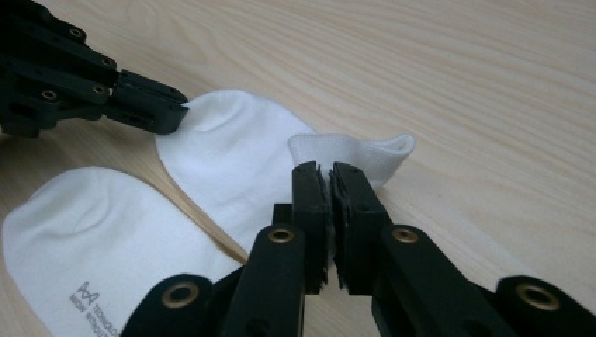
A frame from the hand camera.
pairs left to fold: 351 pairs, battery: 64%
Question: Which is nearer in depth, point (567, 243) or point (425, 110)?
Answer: Of point (567, 243) and point (425, 110), the one in front from the camera's view is point (567, 243).

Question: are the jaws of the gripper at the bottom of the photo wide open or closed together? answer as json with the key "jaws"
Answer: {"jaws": "closed together"}

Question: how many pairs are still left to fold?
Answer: 351 pairs

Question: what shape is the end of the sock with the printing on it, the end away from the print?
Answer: rounded

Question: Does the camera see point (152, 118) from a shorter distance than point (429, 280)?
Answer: No.

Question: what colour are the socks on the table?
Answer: white

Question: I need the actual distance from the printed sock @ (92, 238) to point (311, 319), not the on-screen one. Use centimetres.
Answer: The printed sock @ (92, 238) and point (311, 319) are 12.4 centimetres apart.

